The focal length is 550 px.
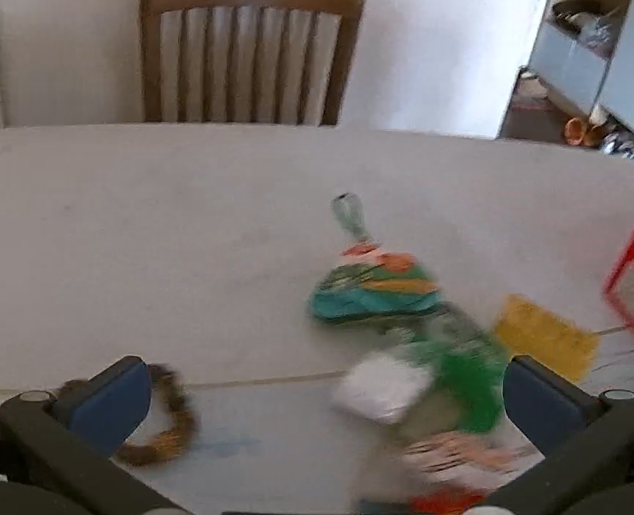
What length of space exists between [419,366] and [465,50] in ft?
3.867

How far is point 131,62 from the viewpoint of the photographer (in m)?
1.101

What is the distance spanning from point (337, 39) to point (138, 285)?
34.64 inches

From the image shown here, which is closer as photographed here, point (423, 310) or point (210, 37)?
point (423, 310)

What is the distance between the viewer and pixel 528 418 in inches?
4.94

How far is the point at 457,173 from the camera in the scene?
54.2cm

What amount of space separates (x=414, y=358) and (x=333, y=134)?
0.310 metres

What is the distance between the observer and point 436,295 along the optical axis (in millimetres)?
350

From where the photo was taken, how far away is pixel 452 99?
1.377 m

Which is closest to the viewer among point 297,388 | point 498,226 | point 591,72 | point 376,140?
point 297,388

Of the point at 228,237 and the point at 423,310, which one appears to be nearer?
the point at 423,310

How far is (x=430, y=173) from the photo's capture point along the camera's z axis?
0.530m

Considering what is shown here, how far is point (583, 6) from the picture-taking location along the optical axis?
2.676 metres

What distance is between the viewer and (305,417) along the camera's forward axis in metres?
0.307

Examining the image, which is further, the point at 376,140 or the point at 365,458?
the point at 376,140

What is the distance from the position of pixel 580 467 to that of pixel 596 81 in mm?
2937

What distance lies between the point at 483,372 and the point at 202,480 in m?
0.179

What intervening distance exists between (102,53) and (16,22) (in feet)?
0.697

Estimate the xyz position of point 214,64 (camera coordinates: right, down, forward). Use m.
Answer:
(-0.217, -0.405, 1.090)

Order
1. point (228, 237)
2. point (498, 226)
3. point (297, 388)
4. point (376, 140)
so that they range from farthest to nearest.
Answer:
point (376, 140), point (498, 226), point (228, 237), point (297, 388)

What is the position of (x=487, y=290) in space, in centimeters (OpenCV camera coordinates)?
(13.3, 2.7, 41.3)

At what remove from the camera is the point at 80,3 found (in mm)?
977

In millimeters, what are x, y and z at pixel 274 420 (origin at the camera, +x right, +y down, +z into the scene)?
(-24, 93, 303)
